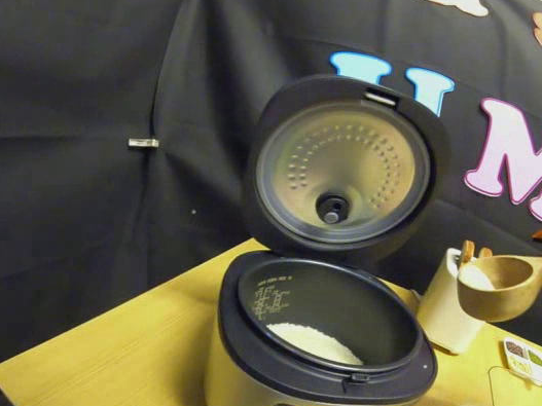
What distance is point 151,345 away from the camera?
384 mm

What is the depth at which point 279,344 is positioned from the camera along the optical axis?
0.776 feet

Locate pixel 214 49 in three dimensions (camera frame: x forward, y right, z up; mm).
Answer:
(969, -154, 585)

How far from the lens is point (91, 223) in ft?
2.71

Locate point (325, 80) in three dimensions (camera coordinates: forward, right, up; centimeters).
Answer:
(30.4, 5.7, 13.9)

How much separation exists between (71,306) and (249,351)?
821 mm

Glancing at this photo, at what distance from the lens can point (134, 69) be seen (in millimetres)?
846

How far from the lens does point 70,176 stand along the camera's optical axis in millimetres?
733

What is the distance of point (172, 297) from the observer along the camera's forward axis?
0.52 meters

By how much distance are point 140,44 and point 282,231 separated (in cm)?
83.5

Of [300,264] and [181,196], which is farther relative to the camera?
[181,196]

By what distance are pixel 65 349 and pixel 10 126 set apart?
0.57 metres

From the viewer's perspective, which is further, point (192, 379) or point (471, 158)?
point (471, 158)

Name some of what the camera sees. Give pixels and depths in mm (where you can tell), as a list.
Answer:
- rice cooker (322, 379): 214 mm
- wooden spoon (497, 287)

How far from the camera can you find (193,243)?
102.4 centimetres

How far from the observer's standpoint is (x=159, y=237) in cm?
103.2

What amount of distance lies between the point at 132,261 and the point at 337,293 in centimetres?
82.5

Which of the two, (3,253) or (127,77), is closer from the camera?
(3,253)
